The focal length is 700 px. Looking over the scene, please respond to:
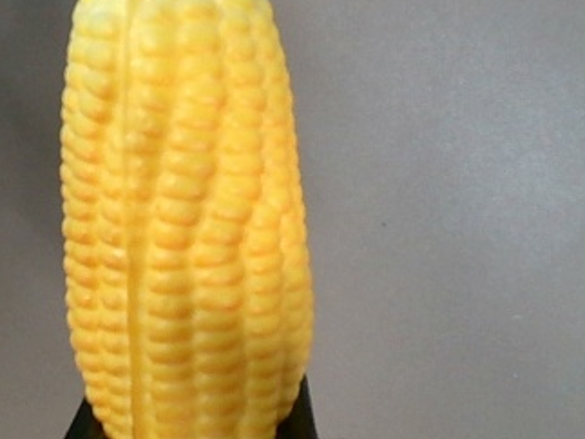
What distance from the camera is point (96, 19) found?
4.23 inches

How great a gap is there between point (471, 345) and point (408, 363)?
3.3 cm

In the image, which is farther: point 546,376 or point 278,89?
point 546,376

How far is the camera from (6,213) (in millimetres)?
345

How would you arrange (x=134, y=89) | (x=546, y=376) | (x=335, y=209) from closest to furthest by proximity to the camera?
(x=134, y=89) < (x=335, y=209) < (x=546, y=376)

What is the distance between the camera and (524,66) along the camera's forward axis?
32.4 centimetres

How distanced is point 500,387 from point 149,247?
0.971 ft

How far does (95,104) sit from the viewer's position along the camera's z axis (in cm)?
10.9

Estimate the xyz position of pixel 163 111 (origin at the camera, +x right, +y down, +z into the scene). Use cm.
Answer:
(-2.0, -1.7, 10.8)

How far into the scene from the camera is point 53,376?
370mm

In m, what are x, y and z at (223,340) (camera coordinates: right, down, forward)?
(-0.012, 0.020, 0.118)

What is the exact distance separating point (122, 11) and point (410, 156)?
244mm

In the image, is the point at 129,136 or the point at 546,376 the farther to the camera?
the point at 546,376

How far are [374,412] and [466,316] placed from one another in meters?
0.07

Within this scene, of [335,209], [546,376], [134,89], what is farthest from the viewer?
[546,376]

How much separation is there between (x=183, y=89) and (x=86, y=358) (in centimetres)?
5.2

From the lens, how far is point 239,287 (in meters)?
0.12

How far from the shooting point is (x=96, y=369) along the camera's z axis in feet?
0.41

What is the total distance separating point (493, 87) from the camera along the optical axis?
1.071ft

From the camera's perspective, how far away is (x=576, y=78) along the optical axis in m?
0.33

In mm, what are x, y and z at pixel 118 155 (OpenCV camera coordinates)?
(-28, -10, 110)

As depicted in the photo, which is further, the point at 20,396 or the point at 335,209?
the point at 20,396

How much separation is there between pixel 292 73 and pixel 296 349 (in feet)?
0.71
